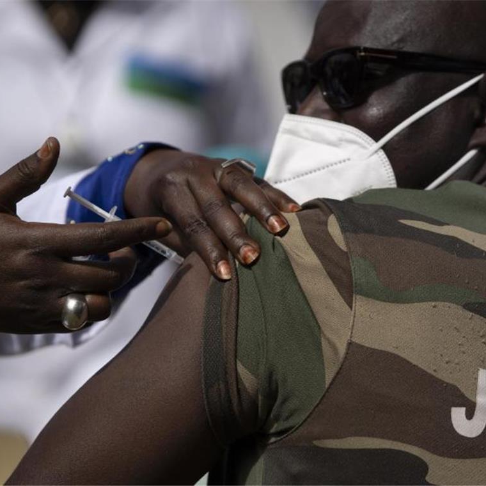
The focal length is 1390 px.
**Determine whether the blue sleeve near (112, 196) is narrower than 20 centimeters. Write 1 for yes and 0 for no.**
1

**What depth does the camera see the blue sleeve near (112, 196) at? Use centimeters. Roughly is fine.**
99 centimeters

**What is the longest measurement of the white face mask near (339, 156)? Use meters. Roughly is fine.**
0.15 meters

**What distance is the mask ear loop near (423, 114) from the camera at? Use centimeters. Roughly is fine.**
99 centimeters

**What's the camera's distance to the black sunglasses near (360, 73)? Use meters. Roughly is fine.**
0.99 meters

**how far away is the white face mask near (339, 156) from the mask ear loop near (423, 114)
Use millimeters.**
67 millimeters

